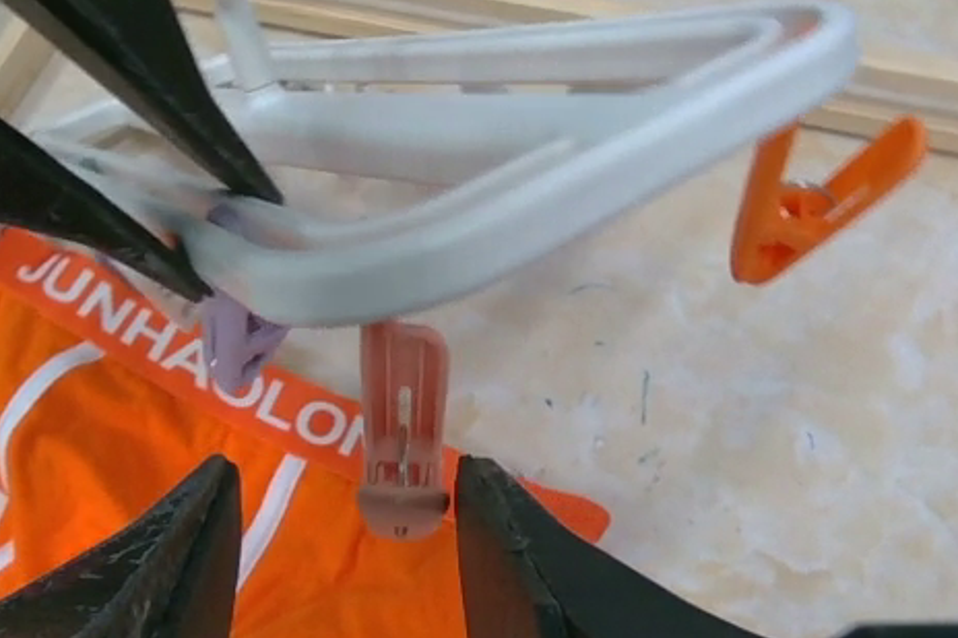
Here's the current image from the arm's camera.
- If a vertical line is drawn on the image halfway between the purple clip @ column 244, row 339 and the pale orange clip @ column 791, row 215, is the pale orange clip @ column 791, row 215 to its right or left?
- right
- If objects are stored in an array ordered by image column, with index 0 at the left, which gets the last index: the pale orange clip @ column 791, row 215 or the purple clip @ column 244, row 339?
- the pale orange clip
